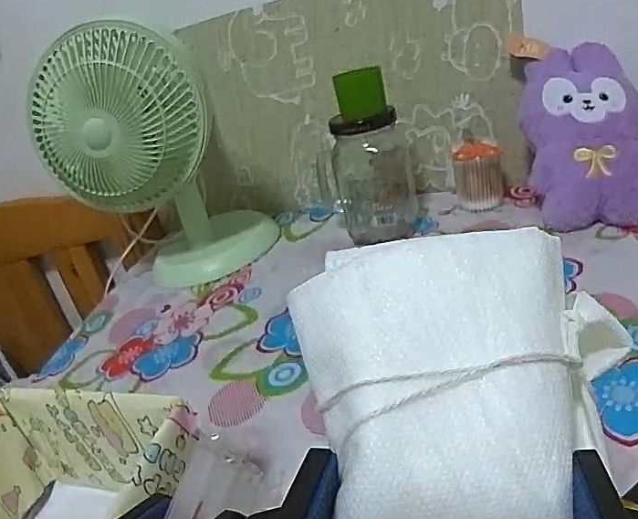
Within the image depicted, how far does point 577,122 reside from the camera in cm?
52.3

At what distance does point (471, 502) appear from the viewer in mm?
95

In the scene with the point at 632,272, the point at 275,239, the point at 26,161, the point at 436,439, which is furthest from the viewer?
the point at 26,161

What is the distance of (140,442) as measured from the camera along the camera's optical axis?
12.44 inches

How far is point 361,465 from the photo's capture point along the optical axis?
0.341 feet

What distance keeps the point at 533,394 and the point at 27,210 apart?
0.959m

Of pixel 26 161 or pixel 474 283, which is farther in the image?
pixel 26 161

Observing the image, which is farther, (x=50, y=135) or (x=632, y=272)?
(x=50, y=135)

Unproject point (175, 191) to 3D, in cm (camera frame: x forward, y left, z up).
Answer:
(60.5, 15.9, 7.6)

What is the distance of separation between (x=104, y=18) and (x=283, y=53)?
26.0 centimetres

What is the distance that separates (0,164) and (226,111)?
47.5cm

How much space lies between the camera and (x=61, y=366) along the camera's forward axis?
1.906 feet

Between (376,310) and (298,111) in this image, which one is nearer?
(376,310)

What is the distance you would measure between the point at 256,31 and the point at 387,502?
68.8 cm

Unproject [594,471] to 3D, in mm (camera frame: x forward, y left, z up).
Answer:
(93, -52, -41)

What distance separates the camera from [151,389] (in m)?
0.493

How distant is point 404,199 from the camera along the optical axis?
600mm

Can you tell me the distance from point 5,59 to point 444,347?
0.956 m

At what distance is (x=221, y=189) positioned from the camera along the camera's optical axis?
0.811 meters

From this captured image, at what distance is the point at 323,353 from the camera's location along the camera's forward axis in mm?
121

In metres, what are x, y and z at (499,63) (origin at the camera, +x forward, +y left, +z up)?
(0.625, -0.206, 0.241)

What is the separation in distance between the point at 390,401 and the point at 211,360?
42.0 cm

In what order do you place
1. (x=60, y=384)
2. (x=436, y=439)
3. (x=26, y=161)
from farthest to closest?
1. (x=26, y=161)
2. (x=60, y=384)
3. (x=436, y=439)
